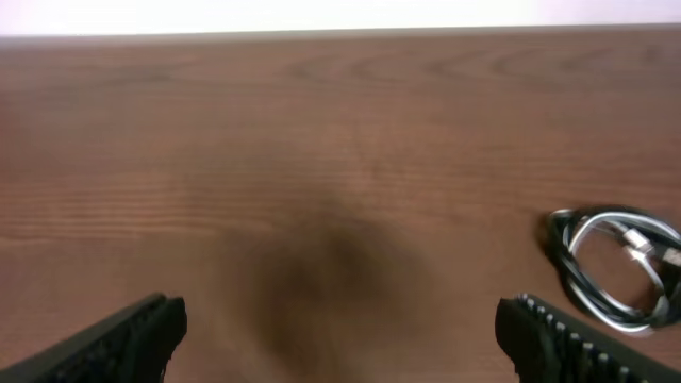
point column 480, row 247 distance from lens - 33.0 cm
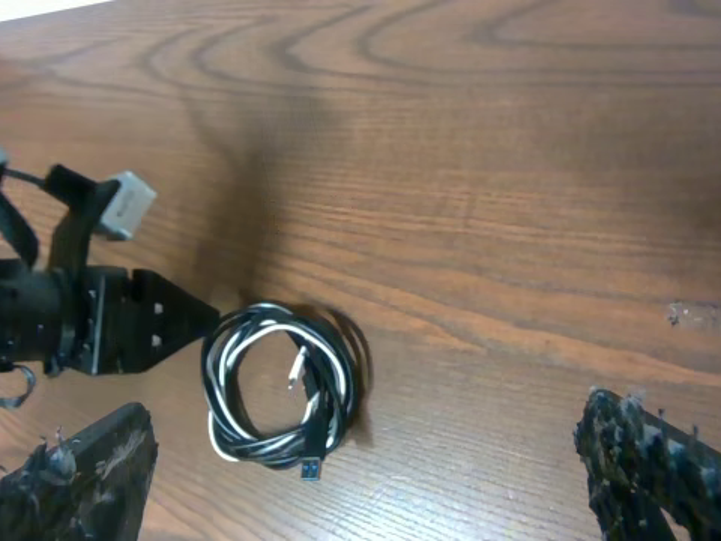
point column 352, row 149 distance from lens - 40.5 cm
